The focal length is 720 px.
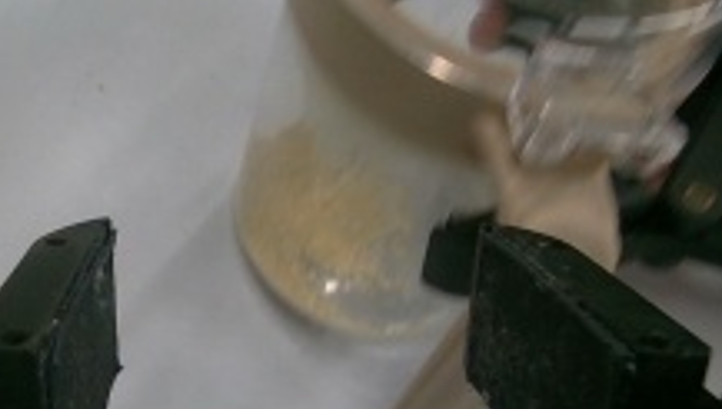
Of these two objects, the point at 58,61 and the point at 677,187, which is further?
the point at 58,61

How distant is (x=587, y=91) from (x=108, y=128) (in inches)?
4.89

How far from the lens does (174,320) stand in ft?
0.58

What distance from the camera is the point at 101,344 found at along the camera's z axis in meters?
0.09

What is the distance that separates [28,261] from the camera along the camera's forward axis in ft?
0.28

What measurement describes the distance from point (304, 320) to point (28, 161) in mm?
86

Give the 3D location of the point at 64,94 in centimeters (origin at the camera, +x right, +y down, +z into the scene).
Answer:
(-8.4, -3.2, 19.7)

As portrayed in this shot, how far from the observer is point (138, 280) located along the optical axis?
177 millimetres

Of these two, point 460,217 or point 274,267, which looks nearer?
point 460,217

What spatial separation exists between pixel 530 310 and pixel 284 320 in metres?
0.11

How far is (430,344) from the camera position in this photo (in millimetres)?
217

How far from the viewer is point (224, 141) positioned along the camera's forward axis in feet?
0.72

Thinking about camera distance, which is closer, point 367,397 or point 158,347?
point 158,347

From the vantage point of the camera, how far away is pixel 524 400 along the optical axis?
0.304 ft

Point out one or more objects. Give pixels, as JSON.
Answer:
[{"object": "jug", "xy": [417, 118]}, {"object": "beige handle", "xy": [530, 217]}]

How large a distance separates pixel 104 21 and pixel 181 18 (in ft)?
0.09

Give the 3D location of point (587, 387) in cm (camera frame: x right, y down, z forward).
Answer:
(2.3, 1.9, 8.0)

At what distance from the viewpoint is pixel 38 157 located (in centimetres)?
18.1
